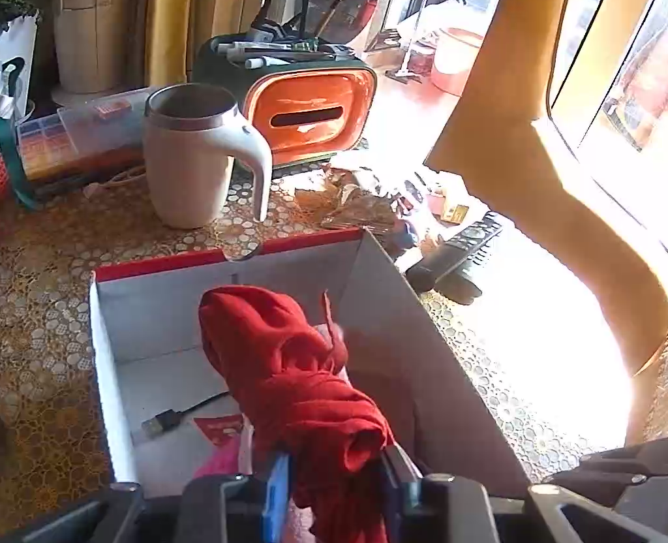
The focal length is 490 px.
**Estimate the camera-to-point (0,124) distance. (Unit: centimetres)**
about 34.1cm

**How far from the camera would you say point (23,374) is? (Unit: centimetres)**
about 33.7cm

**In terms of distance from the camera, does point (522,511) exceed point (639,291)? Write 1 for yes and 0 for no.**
0

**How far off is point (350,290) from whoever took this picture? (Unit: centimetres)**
about 39.7cm

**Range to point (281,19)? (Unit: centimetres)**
about 166.2cm

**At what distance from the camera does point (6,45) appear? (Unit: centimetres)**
about 117.8cm

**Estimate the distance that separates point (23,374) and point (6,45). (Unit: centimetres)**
about 142.4cm

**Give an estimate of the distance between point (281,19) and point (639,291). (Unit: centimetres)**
about 151.5cm

